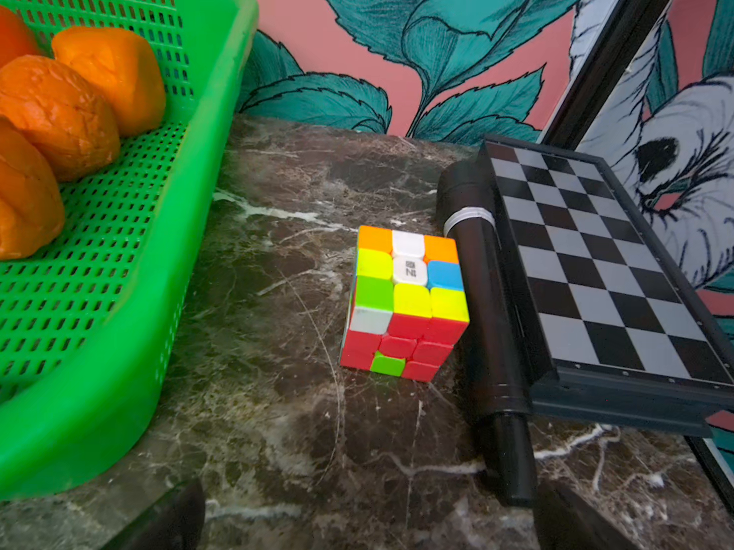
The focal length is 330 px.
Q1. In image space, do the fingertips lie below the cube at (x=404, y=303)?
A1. Yes

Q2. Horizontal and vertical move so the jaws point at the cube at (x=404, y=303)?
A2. 1.6 cm right and 1.9 cm up

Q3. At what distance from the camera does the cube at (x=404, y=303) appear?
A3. About 15.7 cm

